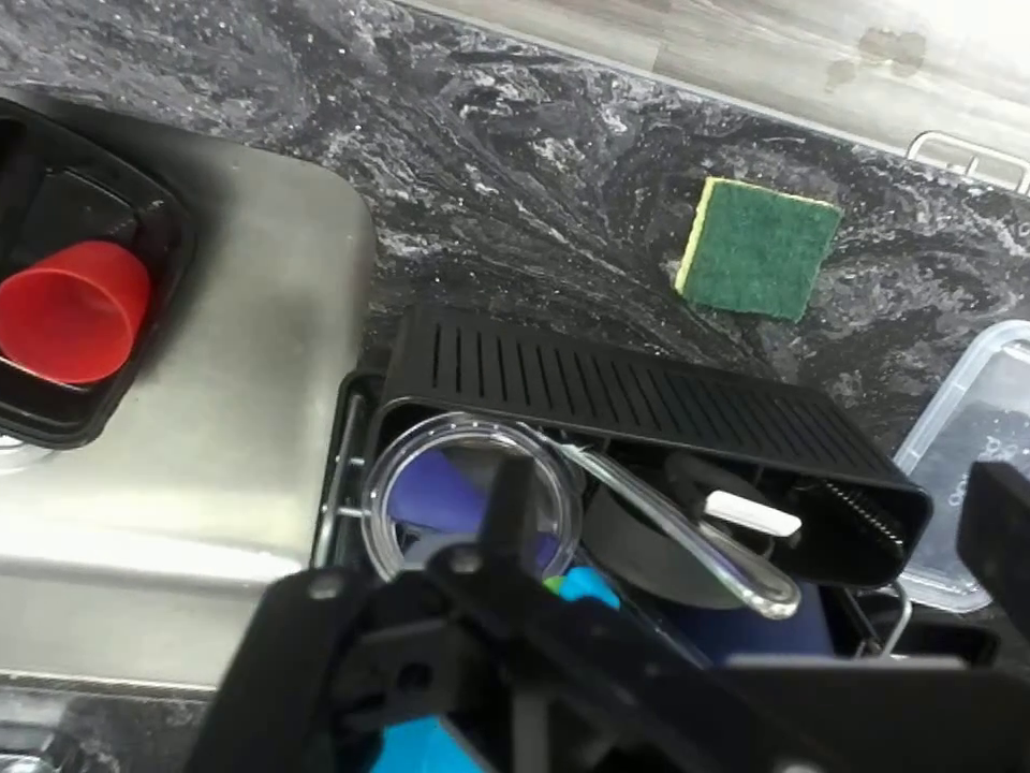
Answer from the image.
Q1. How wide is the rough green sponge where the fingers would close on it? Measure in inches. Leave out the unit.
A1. 3.2

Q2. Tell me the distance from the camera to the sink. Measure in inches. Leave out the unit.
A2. 22.7

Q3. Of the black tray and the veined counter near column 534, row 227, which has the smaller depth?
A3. veined counter

